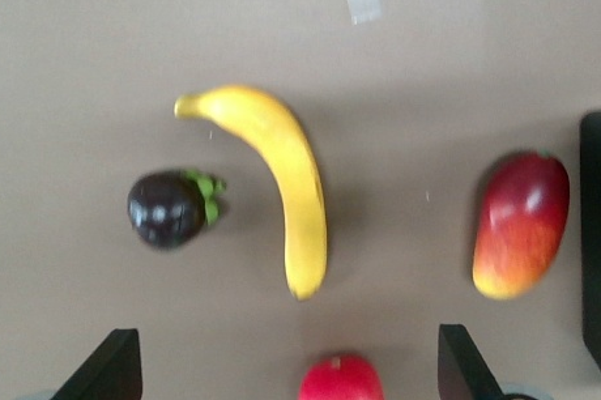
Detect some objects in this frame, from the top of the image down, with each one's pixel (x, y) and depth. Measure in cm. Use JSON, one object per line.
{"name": "yellow banana", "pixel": [251, 114], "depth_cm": 37.6}
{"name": "red apple", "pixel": [524, 208], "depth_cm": 37.0}

